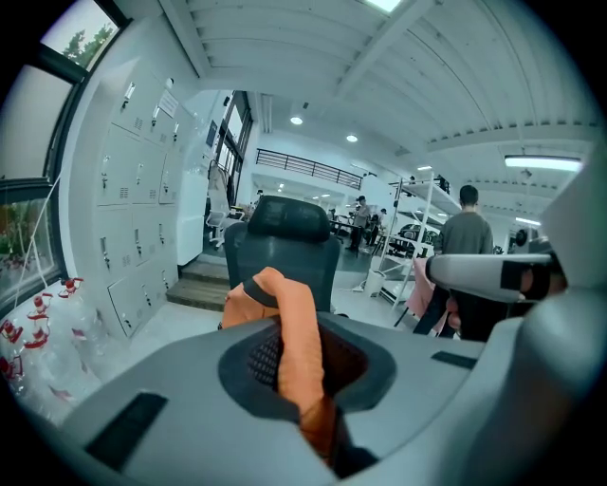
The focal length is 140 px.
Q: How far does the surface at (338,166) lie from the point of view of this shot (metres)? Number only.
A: 5.330
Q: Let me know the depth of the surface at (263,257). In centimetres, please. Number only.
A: 57.0
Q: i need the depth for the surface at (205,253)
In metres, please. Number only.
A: 1.765
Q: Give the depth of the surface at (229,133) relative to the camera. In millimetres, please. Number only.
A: 3121
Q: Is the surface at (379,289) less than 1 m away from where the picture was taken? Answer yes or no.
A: No
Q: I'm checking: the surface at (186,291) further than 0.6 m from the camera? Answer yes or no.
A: Yes
